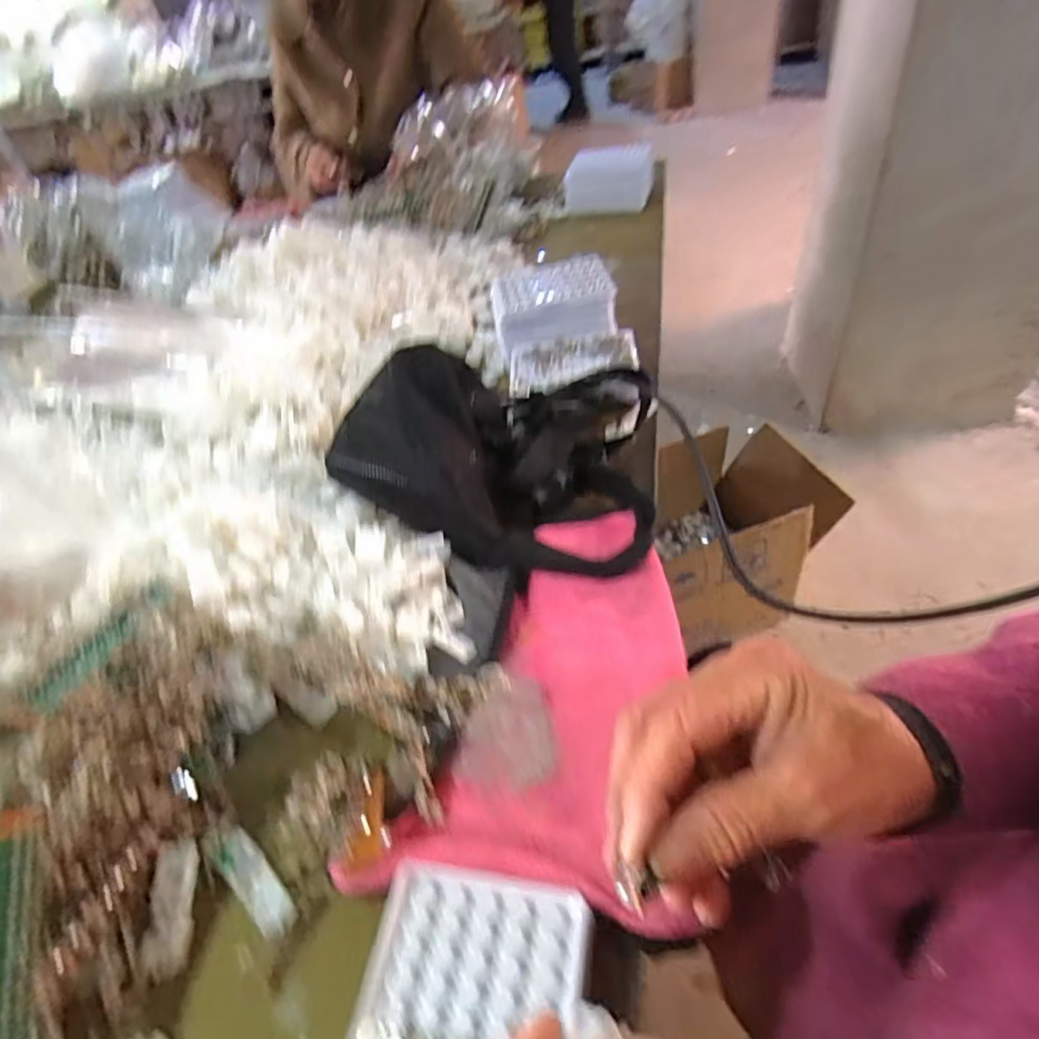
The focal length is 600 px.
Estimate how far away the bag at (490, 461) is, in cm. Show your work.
Endpoints: (325, 459), (652, 501)
Physical size ≈ 27.1 cm
Apparent size = √((652 - 325)² + (501 - 459)²) = 330 px
Depth = focal length · physical size / apparent size = 600 · 27.1 / 330 = 49.3 cm
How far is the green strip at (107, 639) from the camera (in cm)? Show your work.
Endpoints: (32, 705), (168, 585)
Physical size ≈ 10.7 cm
Apparent size = √((168 - 32)² + (705 - 585)²) = 181 px
Depth = focal length · physical size / apparent size = 600 · 10.7 / 181 = 35.5 cm
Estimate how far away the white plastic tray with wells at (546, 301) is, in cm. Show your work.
Endpoints: (493, 320), (617, 288)
Physical size ≈ 14.3 cm
Apparent size = √((617 - 493)² + (320 - 288)²) = 128 px
Depth = focal length · physical size / apparent size = 600 · 14.3 / 128 = 67.0 cm
